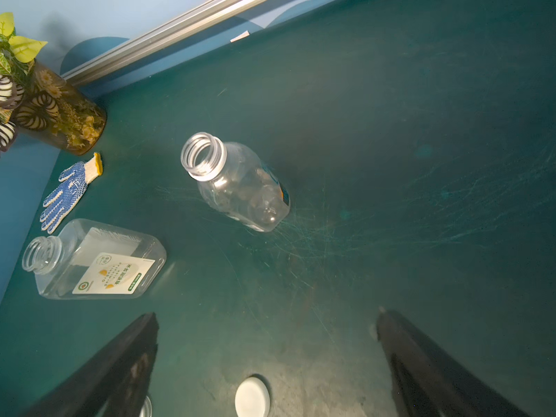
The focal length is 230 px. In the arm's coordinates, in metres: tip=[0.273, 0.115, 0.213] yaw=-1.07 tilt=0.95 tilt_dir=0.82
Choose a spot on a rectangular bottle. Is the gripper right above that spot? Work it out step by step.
Rectangular bottle: pixel (92, 259)
Spot straight below the gripper: (337, 316)
Error right in the image ≈ -0.280 m
Error up in the image ≈ 0.059 m
Image right, in the arm's axes = (cos(yaw), sin(yaw)) = (cos(-1.07), sin(-1.07)) = (0.480, -0.877)
Image up, in the arm's axes = (-sin(yaw), cos(yaw)) = (0.877, 0.480)
Move = error right * image right + error up * image up = -0.280 * (0.480, -0.877) + 0.059 * (0.877, 0.480) = (-0.083, 0.274) m
Goal = tip + move = (0.273, 0.115) + (-0.083, 0.274) = (0.190, 0.389) m
Length of the move = sqrt((-0.083)^2 + 0.274^2) = 0.286 m
Lined up (within 0.02 m)? 0.286 >= 0.02, so no
